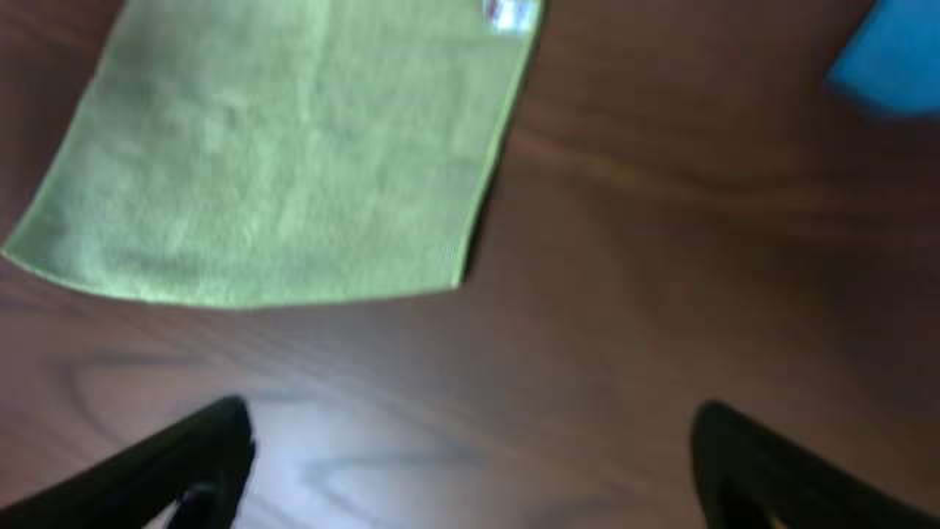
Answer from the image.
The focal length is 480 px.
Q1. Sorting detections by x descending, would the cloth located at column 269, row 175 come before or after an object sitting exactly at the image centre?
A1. after

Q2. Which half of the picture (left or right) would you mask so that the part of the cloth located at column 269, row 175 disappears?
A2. left

